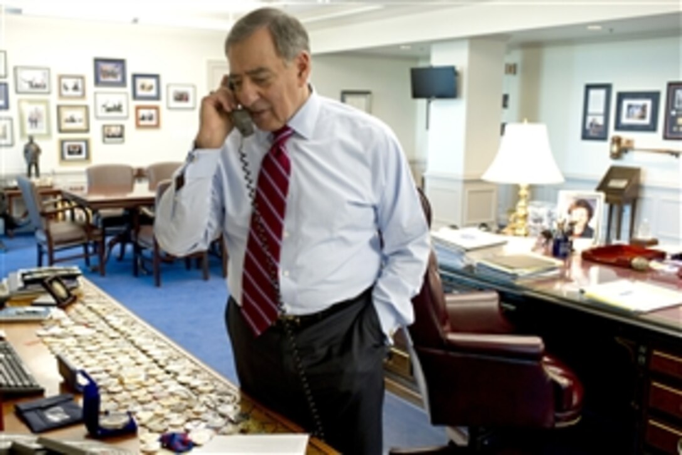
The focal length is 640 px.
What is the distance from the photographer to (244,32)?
135 cm

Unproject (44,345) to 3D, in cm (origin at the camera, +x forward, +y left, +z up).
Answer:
(180, 83, -33)

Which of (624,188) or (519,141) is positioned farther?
(624,188)

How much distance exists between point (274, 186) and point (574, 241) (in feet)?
7.46

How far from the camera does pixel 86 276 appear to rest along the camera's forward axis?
5.72m

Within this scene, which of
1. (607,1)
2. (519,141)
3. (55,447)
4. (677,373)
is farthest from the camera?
(607,1)

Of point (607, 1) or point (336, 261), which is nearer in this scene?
point (336, 261)

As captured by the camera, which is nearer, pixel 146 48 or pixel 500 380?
pixel 500 380

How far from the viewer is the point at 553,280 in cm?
259

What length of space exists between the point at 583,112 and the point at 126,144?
19.2 ft

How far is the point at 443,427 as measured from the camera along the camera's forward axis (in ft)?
9.62

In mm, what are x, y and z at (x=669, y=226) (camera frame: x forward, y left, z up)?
(6895, -3540, 7)

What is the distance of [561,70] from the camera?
798 centimetres

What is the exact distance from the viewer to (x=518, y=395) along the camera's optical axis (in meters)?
2.23

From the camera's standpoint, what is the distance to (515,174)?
3.30 m

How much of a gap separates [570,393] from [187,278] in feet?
13.6

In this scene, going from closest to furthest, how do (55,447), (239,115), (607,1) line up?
(55,447)
(239,115)
(607,1)

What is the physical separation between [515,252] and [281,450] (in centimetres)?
205

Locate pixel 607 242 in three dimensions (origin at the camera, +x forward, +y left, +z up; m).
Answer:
(3.72, -1.55, -0.09)

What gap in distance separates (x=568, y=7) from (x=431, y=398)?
4.66m

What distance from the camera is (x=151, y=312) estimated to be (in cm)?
479

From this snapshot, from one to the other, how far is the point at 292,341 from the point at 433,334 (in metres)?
0.91

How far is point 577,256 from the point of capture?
3025mm
